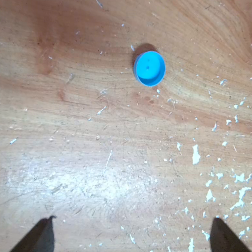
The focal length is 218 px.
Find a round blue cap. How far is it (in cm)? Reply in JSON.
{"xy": [149, 68], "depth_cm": 18.1}
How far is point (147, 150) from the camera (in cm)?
19.9
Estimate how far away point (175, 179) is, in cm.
21.8
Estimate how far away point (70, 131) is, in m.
0.17
